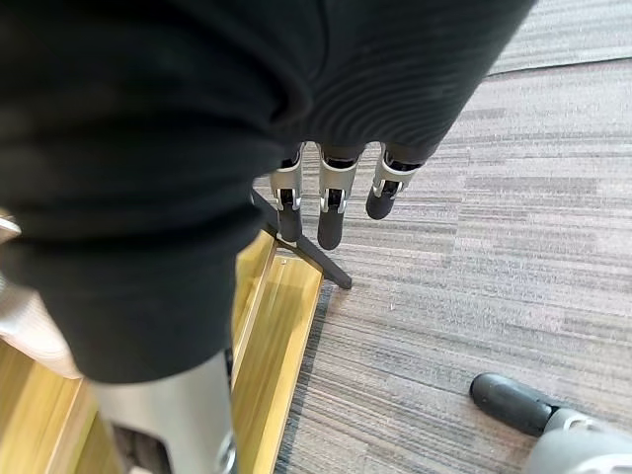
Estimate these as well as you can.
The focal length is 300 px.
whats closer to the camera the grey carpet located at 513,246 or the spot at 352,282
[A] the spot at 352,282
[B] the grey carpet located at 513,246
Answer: B
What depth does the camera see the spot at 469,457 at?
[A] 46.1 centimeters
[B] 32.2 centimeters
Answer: A
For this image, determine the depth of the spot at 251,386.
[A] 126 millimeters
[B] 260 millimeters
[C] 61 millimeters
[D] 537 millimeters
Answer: D
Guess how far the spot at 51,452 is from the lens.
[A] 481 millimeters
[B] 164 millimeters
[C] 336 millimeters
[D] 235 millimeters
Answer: D
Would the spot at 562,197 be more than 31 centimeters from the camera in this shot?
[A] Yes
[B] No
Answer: A
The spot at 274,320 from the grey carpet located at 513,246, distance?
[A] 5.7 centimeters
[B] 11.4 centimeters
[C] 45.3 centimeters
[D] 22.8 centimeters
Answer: C
